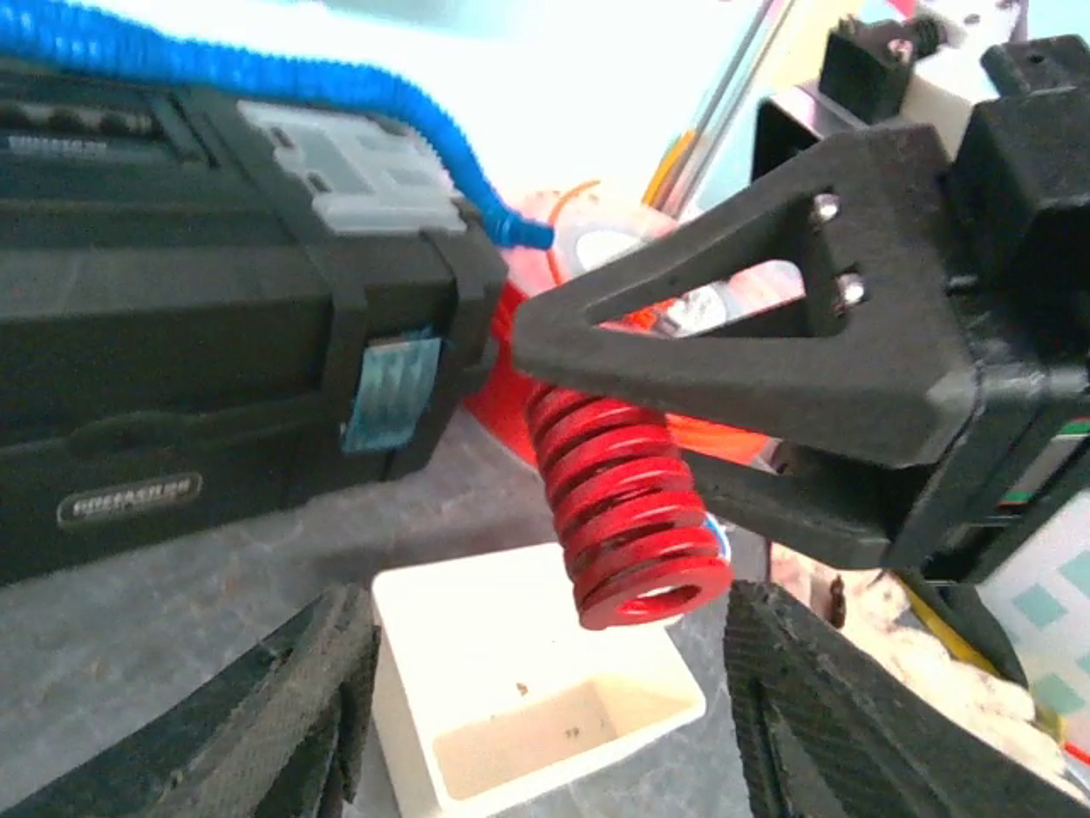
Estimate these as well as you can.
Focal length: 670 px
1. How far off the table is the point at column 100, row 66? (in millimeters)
193
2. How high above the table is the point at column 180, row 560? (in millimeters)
0
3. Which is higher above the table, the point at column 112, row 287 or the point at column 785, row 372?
point at column 785, row 372
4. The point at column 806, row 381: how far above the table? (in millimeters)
295
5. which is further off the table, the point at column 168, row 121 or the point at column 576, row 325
point at column 576, row 325
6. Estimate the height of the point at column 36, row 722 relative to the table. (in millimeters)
0
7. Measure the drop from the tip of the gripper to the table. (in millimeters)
259
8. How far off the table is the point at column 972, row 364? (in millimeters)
309
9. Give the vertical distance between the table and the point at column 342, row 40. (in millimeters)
213
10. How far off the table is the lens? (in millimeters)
339
